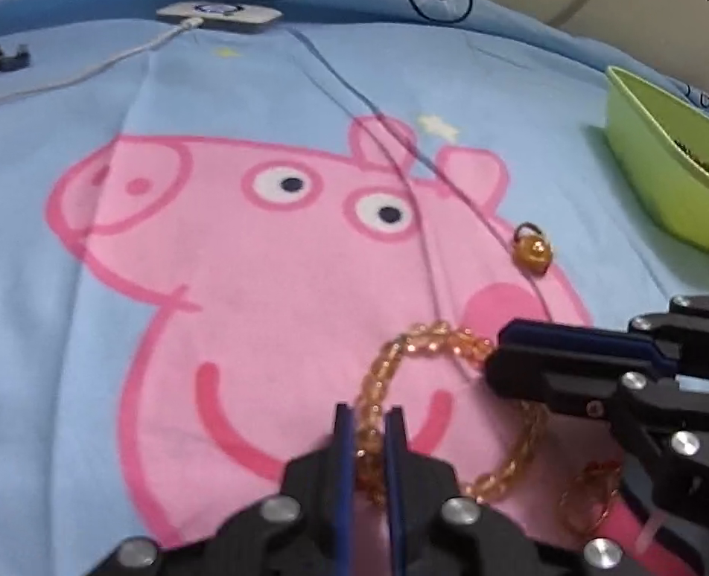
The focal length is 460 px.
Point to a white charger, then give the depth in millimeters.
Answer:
(220,14), 303 millimeters

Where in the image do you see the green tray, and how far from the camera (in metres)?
[695, 180], 0.197 metres

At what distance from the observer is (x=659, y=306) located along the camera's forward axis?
0.190 m

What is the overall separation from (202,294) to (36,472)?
3.11 inches

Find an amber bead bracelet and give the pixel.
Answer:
[434, 340]

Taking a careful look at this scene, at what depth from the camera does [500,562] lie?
0.060 meters

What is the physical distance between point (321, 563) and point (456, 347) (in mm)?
96

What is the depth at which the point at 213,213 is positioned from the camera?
172 millimetres

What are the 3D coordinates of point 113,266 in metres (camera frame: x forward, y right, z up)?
(0.147, -0.085, 0.009)

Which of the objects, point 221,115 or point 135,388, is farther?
point 221,115

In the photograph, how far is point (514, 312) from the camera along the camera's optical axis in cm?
16.9

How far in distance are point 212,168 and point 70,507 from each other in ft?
0.478

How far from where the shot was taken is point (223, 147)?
0.201m

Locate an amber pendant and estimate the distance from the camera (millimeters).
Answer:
[535, 251], 186 millimeters

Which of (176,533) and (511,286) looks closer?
(176,533)

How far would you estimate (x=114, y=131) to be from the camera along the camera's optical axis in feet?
0.645

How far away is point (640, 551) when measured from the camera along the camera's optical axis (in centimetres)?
11.2

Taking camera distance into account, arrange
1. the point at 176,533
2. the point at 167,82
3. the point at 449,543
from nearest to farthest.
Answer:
the point at 449,543, the point at 176,533, the point at 167,82

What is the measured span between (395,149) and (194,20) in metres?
0.209

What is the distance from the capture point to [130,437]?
0.366ft

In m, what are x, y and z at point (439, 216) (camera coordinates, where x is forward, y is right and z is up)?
(0.196, 0.037, 0.031)
